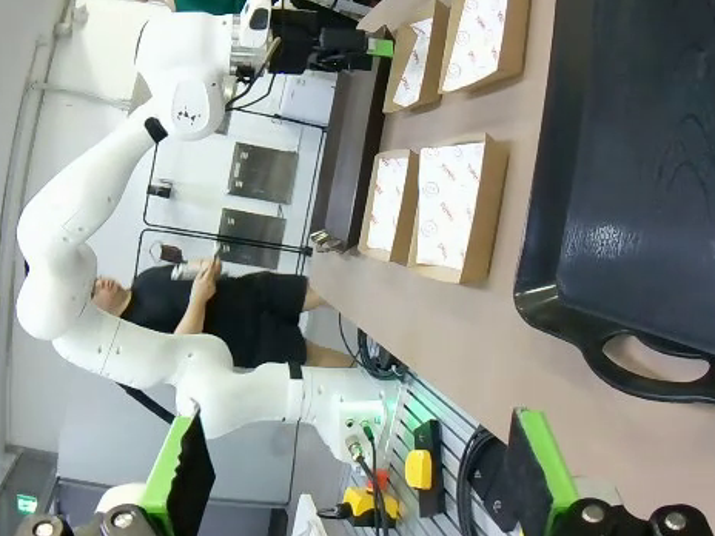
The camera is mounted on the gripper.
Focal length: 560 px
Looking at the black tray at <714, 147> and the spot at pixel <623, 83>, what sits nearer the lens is the black tray at <714, 147>.
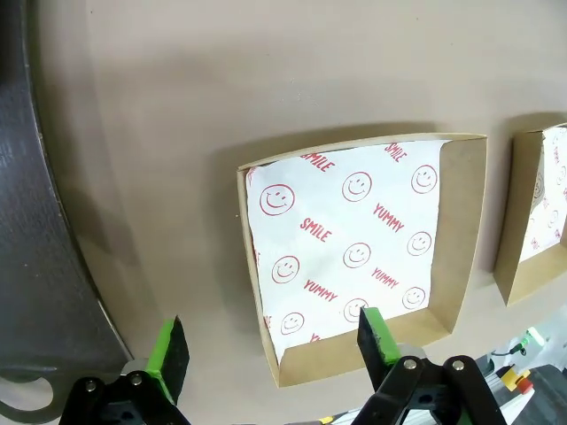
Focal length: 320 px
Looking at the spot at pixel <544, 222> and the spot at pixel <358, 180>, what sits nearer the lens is the spot at pixel <358, 180>.
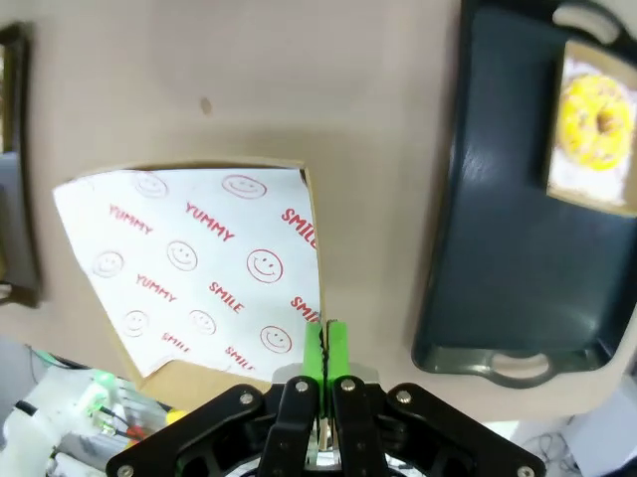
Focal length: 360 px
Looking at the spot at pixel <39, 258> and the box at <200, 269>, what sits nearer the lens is the box at <200, 269>.
